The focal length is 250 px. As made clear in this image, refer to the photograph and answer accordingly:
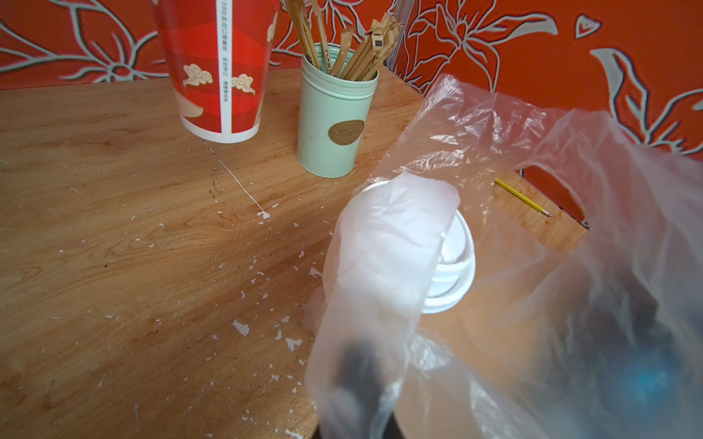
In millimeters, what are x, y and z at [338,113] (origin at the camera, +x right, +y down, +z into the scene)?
(-23, -124, 333)

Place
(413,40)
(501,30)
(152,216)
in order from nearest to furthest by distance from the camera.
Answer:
(152,216), (501,30), (413,40)

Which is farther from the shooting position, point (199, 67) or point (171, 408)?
point (171, 408)

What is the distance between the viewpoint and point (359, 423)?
6.0 centimetres

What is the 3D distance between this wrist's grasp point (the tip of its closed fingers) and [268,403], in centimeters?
19.4

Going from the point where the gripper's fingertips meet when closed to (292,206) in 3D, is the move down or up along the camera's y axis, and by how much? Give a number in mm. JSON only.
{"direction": "up", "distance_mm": 59}

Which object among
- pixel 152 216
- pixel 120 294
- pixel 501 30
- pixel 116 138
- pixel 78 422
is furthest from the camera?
pixel 501 30

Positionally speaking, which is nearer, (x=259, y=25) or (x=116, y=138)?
(x=259, y=25)

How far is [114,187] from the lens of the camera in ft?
1.034

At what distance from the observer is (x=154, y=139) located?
37.7 centimetres

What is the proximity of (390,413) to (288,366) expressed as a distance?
0.225m

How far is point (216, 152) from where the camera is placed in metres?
0.392

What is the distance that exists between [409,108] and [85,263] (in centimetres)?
65.3

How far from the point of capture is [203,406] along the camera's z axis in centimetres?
21.6

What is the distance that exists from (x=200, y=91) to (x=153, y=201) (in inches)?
8.10

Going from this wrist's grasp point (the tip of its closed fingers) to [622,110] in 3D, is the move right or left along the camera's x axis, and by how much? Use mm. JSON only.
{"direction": "right", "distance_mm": 509}

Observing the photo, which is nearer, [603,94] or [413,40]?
[603,94]

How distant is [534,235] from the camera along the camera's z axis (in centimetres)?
46.0

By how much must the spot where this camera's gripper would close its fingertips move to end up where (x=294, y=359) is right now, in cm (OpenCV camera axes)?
(-6.3, 9.2, 15.8)

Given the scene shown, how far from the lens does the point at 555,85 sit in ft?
1.719

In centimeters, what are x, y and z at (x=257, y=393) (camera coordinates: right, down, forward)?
(-9.2, 15.9, 23.0)

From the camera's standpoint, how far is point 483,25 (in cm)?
58.2

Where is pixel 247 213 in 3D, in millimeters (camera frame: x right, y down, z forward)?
(-149, 2, 340)

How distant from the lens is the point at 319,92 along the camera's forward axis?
317 millimetres

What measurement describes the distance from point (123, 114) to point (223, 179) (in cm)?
20.4

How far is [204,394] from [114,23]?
527 mm

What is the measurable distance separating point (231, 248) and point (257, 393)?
0.152m
